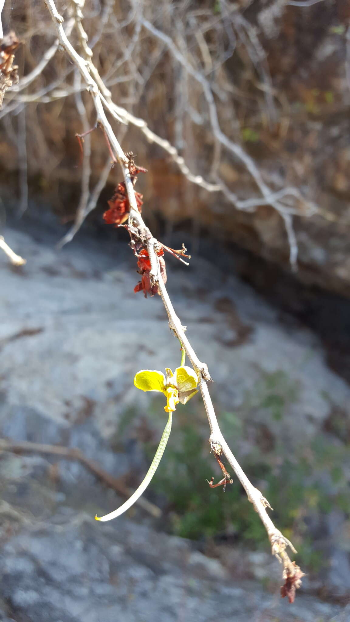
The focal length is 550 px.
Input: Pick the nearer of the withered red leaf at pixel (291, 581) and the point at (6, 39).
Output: the withered red leaf at pixel (291, 581)
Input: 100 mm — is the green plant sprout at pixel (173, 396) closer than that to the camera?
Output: no
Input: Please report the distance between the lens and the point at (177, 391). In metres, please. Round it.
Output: 0.23 m
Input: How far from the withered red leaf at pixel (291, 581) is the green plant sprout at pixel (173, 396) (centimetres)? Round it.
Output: 8 cm
